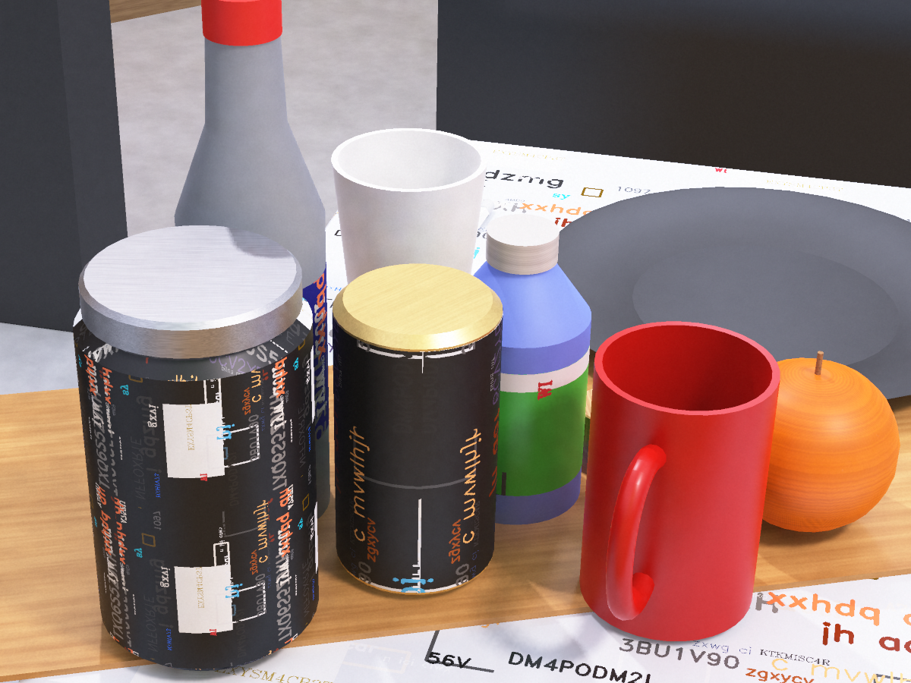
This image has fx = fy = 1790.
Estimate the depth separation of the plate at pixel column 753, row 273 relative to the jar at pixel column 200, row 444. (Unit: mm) The front-to-back separation from the jar at pixel column 200, row 444 back to the plate at pixel column 753, row 273 is 346 mm.
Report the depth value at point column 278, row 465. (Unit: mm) The range from the camera to point column 278, row 465 is 645 mm.
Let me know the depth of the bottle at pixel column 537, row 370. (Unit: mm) Along the camera's viewing axis, the bottle at pixel column 537, row 370 is 732 mm out.
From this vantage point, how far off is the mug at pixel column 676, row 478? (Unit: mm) The mug at pixel column 676, row 478 has a depth from the camera of 665 mm.
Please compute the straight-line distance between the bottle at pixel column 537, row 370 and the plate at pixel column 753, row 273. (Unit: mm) The actual distance between the bottle at pixel column 537, row 370 and the plate at pixel column 753, row 273 is close to 275 mm.
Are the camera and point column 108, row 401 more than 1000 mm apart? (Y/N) N
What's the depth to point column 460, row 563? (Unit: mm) The camera's distance to point column 460, row 563 comes out to 718 mm.
